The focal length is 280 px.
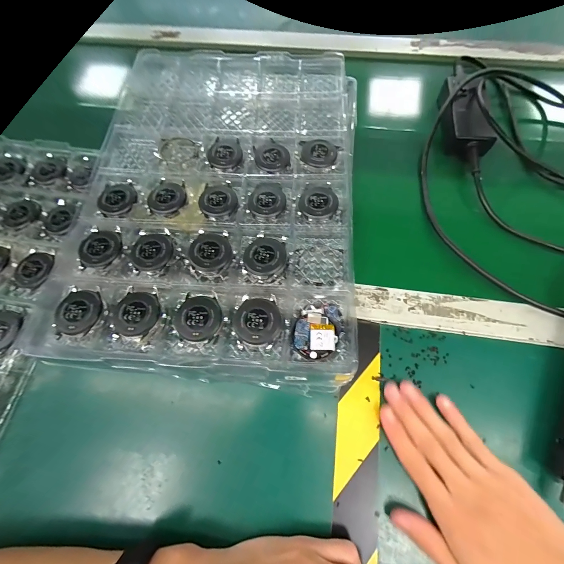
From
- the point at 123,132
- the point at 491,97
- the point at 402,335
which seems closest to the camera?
the point at 402,335

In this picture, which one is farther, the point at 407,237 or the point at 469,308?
the point at 407,237

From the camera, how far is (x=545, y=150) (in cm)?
42.5

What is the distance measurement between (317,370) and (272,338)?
0.05 metres

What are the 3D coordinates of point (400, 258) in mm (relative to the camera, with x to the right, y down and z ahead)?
(136, -27, 322)

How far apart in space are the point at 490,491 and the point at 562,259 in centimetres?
26.4

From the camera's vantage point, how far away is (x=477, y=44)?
1.462 ft

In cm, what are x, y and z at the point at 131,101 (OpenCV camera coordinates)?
(-20.6, -24.6, 38.3)

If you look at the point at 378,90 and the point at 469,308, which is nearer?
the point at 469,308

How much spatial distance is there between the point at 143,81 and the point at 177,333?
36.9 centimetres

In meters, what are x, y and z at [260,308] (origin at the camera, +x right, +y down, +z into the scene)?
(-0.020, 0.025, 0.266)

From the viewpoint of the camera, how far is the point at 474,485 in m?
0.22

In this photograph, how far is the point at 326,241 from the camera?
11.97 inches

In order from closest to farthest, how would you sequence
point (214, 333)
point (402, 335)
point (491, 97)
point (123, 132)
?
point (214, 333), point (402, 335), point (123, 132), point (491, 97)

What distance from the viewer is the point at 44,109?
1.918 ft

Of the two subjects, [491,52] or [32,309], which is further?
[491,52]

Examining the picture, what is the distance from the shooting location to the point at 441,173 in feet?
1.28

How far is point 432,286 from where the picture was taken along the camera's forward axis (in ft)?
1.03

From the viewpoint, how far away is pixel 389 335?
292 mm

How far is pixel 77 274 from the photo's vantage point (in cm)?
29.9

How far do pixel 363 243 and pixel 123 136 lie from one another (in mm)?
338

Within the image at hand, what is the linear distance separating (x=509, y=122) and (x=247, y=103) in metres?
0.38

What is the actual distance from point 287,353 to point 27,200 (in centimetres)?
39.4
